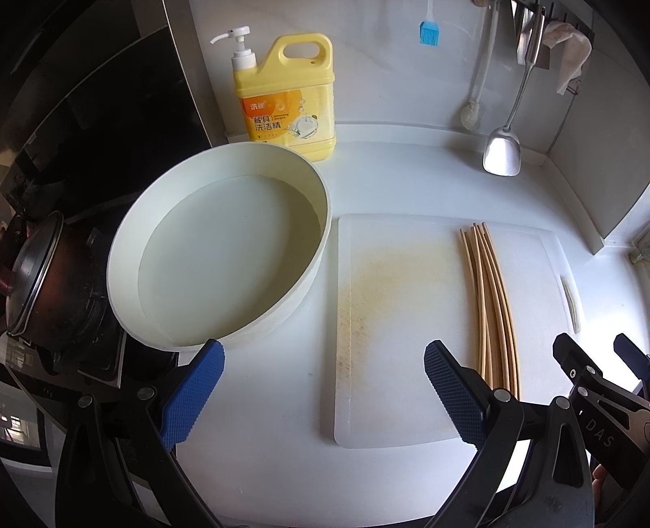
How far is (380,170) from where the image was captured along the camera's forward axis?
37.5 cm

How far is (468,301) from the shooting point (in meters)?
0.252

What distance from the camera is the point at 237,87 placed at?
251 mm

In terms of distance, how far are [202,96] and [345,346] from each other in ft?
1.345

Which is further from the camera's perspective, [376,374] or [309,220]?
[309,220]

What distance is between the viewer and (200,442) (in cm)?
20.1

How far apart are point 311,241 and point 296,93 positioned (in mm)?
206

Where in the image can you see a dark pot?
(36, 284)

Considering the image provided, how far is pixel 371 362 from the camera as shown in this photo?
231mm

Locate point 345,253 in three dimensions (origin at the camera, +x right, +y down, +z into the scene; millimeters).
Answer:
(24, -22, 291)

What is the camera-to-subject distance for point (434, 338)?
0.775 feet

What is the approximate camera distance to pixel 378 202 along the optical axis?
0.339 metres

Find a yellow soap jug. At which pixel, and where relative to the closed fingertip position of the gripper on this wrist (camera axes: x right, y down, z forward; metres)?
[288,97], offset (-0.049, -0.271, 0.143)

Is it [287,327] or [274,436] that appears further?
[287,327]

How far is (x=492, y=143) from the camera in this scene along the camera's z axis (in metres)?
0.326

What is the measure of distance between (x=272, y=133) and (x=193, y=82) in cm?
15.6

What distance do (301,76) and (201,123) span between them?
0.168m

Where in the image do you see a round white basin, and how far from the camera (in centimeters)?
(219, 260), 28.0 centimeters

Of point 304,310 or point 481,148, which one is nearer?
point 304,310

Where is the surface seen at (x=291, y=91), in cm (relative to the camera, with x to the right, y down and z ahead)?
(-4.5, -24.0, 26.7)

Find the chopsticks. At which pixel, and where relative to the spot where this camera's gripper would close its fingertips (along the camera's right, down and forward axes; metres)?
(492, 308), offset (0.195, 0.007, 0.112)
